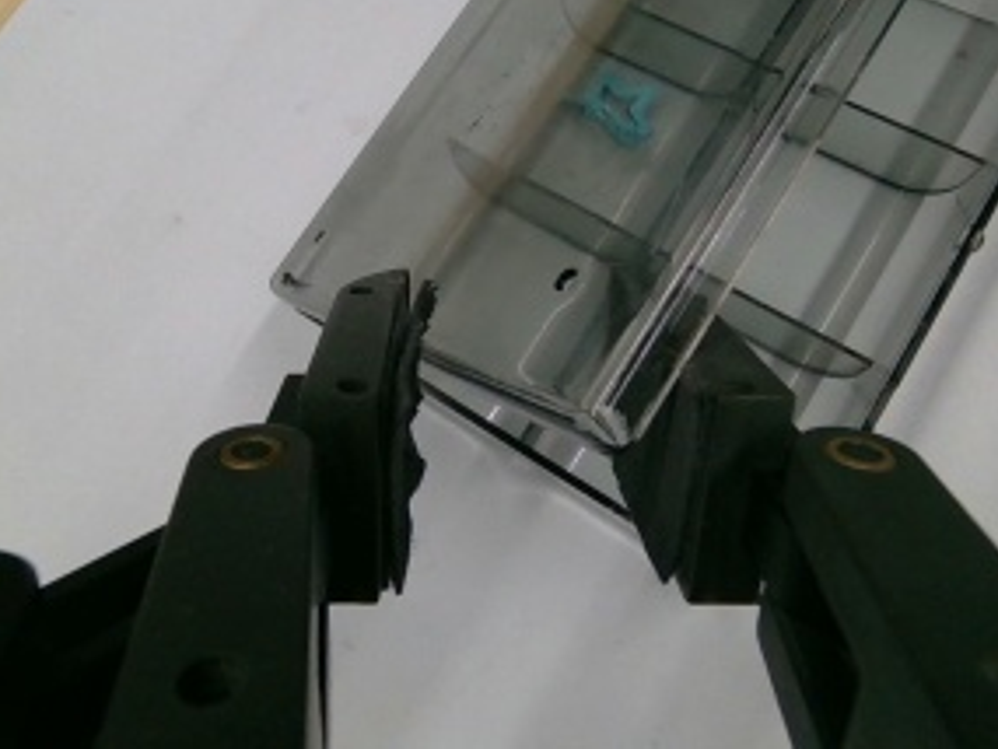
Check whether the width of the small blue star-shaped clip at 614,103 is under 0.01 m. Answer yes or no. no
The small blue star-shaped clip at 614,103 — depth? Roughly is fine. 9 in
